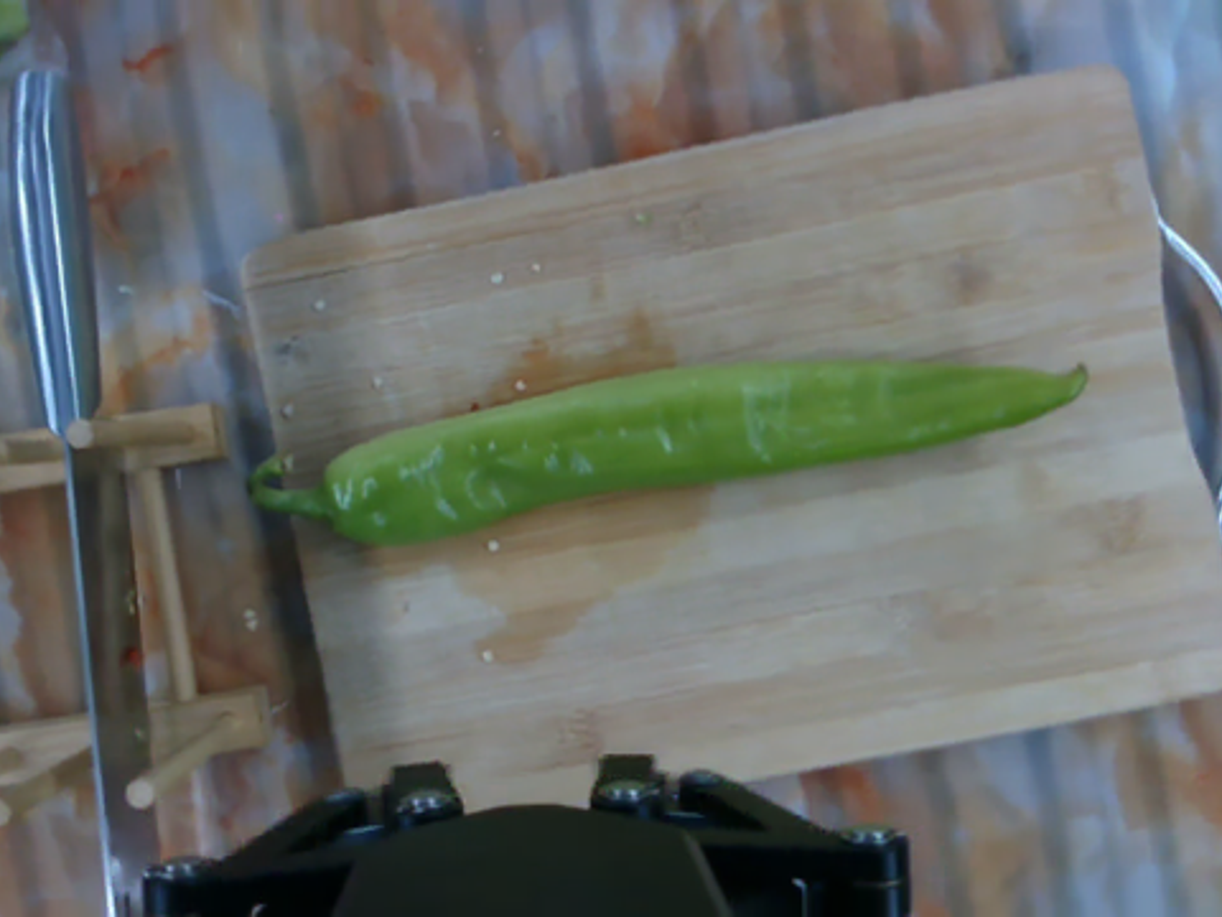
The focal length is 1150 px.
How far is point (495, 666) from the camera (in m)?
0.44
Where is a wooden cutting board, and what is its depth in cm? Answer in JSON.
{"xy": [828, 615], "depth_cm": 43.1}
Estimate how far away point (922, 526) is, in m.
0.43
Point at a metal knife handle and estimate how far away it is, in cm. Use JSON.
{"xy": [49, 166], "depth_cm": 36.5}
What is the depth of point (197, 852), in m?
0.46
